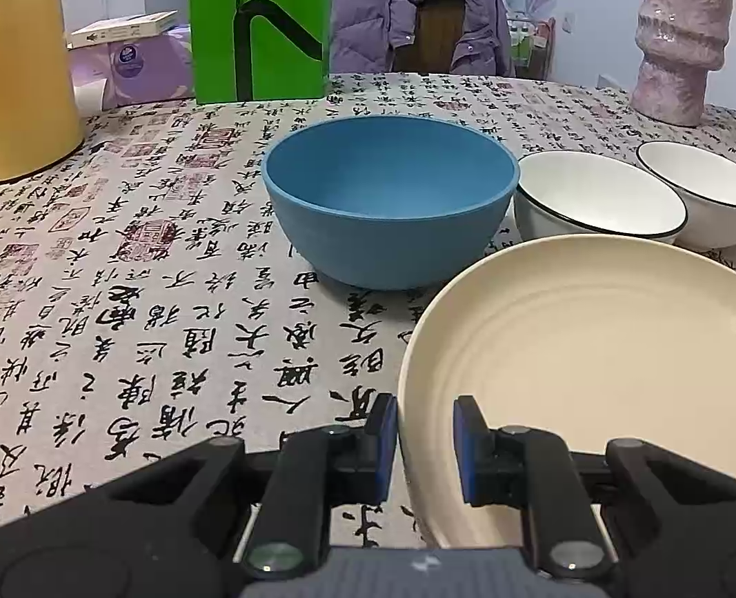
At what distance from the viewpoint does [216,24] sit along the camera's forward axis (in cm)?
56.5

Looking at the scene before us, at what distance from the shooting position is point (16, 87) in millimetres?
416

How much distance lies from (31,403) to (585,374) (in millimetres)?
282

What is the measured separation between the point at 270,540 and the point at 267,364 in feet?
0.67

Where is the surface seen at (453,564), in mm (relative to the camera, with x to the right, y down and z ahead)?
(10, 33, 58)

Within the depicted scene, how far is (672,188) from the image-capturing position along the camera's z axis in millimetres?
307

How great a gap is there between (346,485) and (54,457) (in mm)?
194

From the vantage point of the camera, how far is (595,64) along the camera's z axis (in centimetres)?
154.3

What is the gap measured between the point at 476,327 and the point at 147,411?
164 mm

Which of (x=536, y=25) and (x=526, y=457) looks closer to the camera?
(x=526, y=457)

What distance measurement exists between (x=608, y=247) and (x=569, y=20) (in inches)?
76.94

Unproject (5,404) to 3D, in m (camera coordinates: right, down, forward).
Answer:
(-0.205, 0.060, 0.233)

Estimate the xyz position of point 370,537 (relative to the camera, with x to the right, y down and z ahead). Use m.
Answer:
(-0.001, 0.094, 0.188)

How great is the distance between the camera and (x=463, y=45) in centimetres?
116.5

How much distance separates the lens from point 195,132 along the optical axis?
538mm

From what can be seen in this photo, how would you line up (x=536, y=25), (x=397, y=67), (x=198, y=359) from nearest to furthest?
(x=198, y=359) → (x=397, y=67) → (x=536, y=25)

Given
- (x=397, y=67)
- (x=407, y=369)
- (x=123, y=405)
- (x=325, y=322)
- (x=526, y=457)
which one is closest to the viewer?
(x=526, y=457)

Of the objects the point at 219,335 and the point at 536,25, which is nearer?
the point at 219,335

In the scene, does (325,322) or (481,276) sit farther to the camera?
(325,322)

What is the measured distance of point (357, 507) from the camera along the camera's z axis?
19.9 centimetres

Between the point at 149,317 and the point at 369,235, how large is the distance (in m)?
0.15

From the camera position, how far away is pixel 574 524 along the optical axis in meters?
0.06

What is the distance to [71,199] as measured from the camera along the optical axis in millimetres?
421
